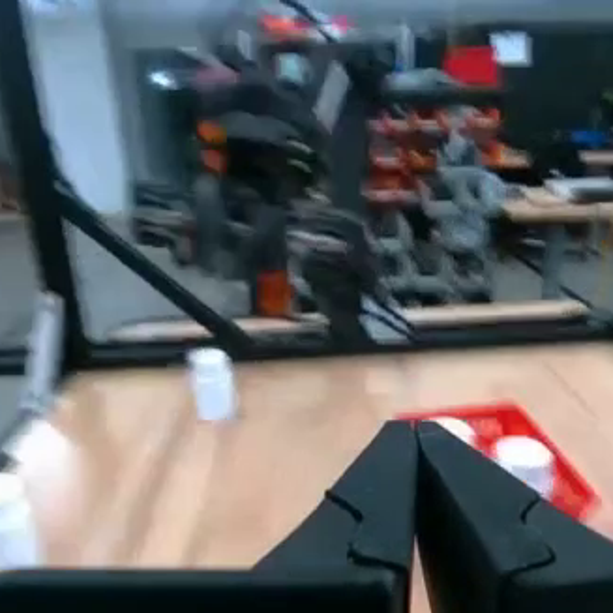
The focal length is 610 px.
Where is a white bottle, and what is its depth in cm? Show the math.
Location: (210, 375)
Edge pixels: (208, 349), (216, 420)
Size in the image = sqrt((216 - 208)^2 + (420 - 349)^2) = 71 px
Real size ≈ 7.7 cm
Distance = focal length * real size / size in the image = 610 * 7.7 / 71 = 66.2 cm
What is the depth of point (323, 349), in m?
0.808
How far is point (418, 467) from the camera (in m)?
0.085
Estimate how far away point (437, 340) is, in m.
0.807
